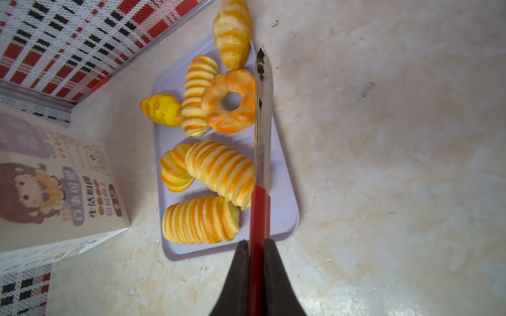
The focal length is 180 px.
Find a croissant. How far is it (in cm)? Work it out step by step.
Position in the image: (232, 20)
Edges: (213, 35), (251, 35)
Size in the image = 251 - 213 = 38 px
Real size ≈ 6.3 cm
Depth = focal length × real size / size in the image = 180 × 6.3 / 38 = 29.8 cm
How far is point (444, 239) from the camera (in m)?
0.176
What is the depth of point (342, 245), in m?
0.213
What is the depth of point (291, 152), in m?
0.258
